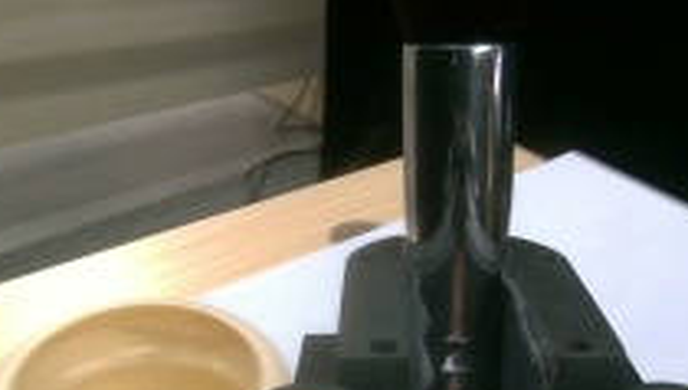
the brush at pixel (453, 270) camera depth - 87 millimetres
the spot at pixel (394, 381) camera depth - 73 millimetres
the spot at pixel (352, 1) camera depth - 1453 millimetres
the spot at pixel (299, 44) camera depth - 1964 millimetres
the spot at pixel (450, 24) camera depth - 85 millimetres
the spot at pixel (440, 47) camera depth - 85 millimetres
